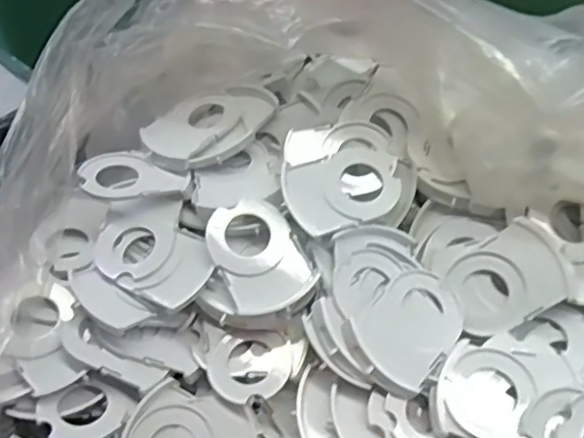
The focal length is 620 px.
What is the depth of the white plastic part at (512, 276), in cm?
39.1
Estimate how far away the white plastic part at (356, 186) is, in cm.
43.1
